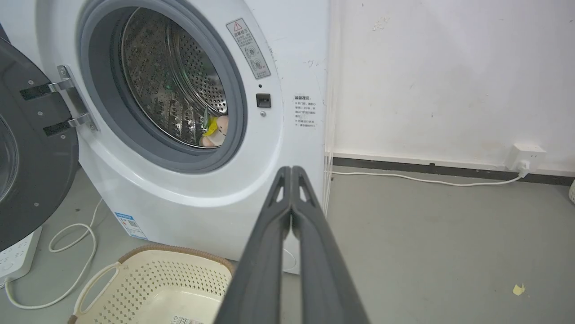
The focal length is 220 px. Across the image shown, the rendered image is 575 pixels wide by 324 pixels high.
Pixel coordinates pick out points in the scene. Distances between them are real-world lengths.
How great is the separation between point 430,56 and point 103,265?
3.960 feet

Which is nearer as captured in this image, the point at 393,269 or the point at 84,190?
the point at 393,269

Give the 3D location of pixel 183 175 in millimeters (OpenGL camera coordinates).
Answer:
(-228, -34, -496)

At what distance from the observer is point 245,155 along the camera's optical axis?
0.42 metres

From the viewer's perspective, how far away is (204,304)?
1.782 ft

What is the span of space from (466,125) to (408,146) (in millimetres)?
198

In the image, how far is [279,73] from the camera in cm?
29.6

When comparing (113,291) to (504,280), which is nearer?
(113,291)

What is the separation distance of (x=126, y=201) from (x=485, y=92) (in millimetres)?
1133

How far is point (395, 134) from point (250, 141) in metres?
0.66

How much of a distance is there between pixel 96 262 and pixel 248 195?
0.62 metres

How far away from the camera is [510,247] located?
1.977 ft

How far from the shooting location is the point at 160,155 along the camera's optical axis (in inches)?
19.35

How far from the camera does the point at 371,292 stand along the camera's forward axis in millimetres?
548

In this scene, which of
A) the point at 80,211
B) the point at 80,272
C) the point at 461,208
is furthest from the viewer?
the point at 80,211

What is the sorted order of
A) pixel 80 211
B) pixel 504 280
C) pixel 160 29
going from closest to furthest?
pixel 160 29, pixel 504 280, pixel 80 211

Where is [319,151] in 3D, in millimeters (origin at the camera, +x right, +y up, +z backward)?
(54, 14, -345)

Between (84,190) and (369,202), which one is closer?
(369,202)

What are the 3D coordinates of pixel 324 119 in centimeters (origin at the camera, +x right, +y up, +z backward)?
(5.7, 5.8, -31.7)

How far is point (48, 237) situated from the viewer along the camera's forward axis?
0.77 m

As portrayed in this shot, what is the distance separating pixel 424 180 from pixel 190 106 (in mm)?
873

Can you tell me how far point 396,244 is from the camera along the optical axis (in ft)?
2.14

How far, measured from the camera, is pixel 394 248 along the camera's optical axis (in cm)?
64.2
